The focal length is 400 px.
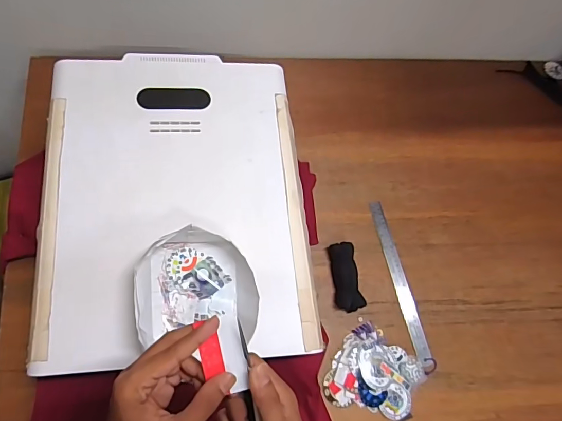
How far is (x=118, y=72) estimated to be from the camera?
0.654m

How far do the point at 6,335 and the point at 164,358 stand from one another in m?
0.472

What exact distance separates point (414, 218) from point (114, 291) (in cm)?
64.4

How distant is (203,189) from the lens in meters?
0.628

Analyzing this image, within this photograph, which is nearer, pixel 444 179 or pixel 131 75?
pixel 131 75

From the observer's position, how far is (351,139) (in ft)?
3.033

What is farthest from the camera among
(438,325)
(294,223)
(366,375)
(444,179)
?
(444,179)

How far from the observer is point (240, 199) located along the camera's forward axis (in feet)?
2.080

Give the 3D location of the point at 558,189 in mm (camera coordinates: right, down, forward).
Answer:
(632, -51, 1021)

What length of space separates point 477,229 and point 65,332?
84.1 cm

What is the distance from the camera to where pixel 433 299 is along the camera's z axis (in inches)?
33.12

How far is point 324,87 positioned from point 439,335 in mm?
586

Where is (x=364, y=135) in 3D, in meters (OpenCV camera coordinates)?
(0.184, -0.170, 0.939)

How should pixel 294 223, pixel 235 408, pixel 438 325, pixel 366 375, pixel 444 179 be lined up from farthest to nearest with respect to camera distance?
pixel 444 179 > pixel 438 325 > pixel 366 375 > pixel 294 223 > pixel 235 408

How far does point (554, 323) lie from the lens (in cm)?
88.5

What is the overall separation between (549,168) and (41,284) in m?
1.109

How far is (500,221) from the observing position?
0.952 m

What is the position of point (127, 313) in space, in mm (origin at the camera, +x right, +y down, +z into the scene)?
(-212, 142, 530)

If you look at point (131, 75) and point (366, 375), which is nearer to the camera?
point (131, 75)

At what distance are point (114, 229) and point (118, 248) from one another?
1.20 inches

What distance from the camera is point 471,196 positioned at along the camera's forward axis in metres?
0.975

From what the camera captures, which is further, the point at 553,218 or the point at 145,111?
the point at 553,218

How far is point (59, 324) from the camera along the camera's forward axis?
510 mm
